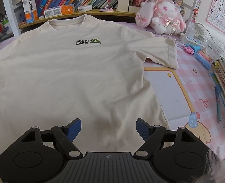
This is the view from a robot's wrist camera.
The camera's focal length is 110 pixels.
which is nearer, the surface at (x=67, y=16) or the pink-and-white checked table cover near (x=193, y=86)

pink-and-white checked table cover near (x=193, y=86)

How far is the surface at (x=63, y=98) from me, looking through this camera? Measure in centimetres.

19.9

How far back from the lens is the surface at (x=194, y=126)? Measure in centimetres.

18.7

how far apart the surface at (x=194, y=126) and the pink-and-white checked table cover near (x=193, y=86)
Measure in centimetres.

11.9

